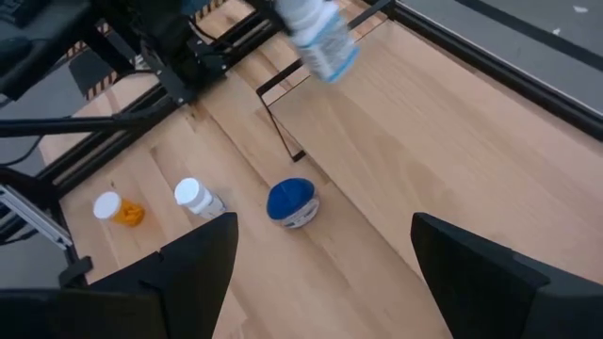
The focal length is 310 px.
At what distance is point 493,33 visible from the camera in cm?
125.2

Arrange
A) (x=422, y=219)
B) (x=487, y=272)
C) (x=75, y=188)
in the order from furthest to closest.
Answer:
1. (x=75, y=188)
2. (x=422, y=219)
3. (x=487, y=272)

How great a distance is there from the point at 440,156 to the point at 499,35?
1.281 meters

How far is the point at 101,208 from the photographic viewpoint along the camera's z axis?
479 millimetres

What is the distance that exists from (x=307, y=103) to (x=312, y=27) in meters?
0.112

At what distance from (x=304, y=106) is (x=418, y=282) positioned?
0.881 feet

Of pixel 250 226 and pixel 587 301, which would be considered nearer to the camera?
pixel 587 301

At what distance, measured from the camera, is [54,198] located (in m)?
0.586

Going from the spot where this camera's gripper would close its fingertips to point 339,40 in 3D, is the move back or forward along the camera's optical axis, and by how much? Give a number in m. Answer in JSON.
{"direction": "forward", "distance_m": 0.172}

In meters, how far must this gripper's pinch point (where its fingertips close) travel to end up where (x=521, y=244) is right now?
0.237

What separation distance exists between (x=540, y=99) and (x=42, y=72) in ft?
3.516

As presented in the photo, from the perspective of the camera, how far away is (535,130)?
0.294 meters

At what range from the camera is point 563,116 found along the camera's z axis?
0.429 metres

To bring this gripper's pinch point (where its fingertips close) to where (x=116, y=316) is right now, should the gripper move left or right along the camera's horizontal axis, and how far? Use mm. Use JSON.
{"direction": "left", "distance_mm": 38}

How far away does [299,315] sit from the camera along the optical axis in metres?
0.412

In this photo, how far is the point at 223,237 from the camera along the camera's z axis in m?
0.090

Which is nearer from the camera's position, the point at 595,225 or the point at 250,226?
the point at 595,225

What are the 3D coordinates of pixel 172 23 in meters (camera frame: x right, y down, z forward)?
(-0.205, -0.243, 0.497)

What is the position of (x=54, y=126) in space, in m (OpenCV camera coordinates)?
(-0.401, -0.074, 0.497)

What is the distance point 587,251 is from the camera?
0.246 m

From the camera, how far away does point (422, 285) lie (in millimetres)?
393

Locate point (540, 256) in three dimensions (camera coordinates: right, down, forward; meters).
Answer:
(0.201, 0.071, 0.251)

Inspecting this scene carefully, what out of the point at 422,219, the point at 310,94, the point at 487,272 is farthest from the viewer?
the point at 310,94

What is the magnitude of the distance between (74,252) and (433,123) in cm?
61.1

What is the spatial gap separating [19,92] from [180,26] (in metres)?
0.553

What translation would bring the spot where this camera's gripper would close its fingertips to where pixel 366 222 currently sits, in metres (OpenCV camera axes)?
(0.087, 0.056, 0.333)

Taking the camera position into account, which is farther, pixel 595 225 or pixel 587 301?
pixel 595 225
